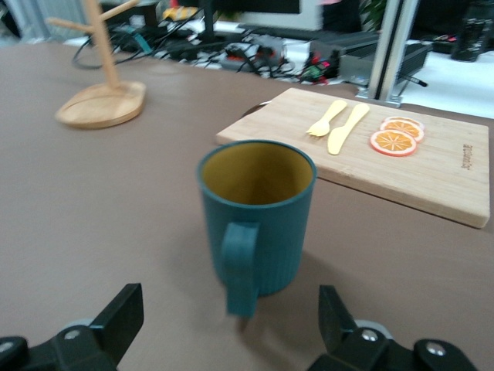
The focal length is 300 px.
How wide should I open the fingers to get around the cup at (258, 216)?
Best guess: 72 millimeters.
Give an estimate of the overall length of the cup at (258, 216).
121 millimeters or so.
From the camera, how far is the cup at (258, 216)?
Estimated at 181 millimeters.
